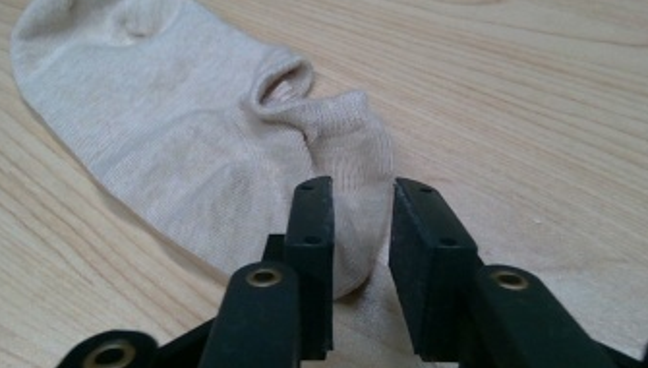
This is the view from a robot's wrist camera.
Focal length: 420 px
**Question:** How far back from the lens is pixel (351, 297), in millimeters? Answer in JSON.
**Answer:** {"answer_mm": 109}

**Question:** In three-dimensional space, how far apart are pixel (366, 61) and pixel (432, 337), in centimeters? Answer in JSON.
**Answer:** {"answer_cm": 11.6}

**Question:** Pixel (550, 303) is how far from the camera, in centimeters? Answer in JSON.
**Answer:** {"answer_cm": 6.3}

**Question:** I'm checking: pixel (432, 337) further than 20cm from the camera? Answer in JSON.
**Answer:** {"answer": false}

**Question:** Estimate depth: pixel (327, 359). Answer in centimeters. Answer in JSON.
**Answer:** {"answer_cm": 10.7}

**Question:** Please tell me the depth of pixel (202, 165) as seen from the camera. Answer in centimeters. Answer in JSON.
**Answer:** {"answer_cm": 12.5}

